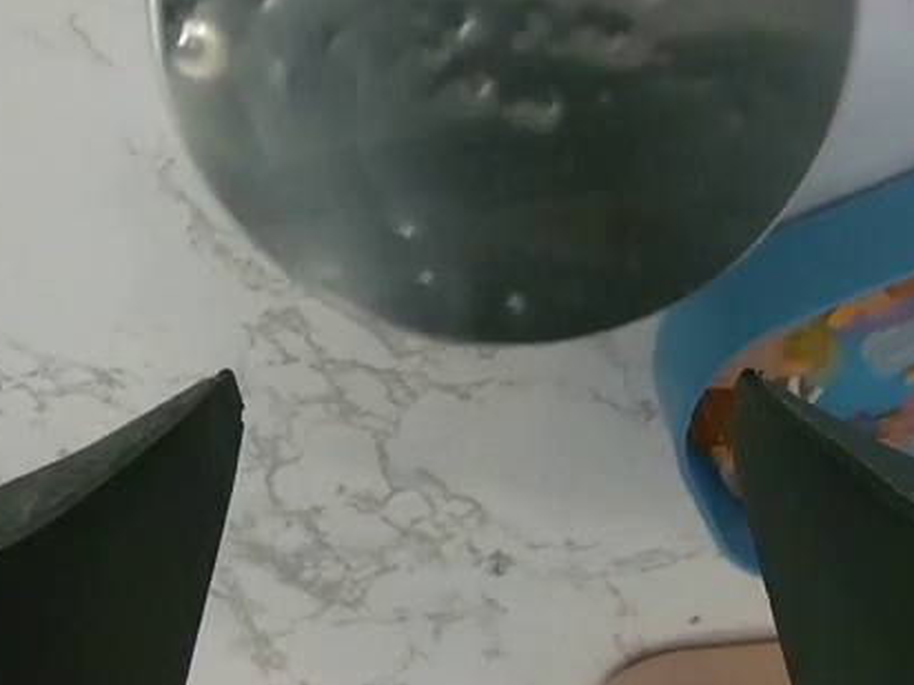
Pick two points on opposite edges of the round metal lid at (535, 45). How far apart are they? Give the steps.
True size ≈ 8.1 cm
Edges: (158, 45), (848, 45)
Size in the image = 848 - 158 = 690 px
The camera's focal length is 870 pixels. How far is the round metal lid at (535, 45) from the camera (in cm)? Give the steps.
Distance = focal length * true size / size in the image = 870 * 8.1 / 690 = 10.2 cm
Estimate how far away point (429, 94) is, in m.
0.104
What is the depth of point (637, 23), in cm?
10.0
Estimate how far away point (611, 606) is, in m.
0.319
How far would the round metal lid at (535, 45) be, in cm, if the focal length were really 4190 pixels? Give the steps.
Distance = focal length * true size / size in the image = 4190 * 8.1 / 690 = 49.2 cm
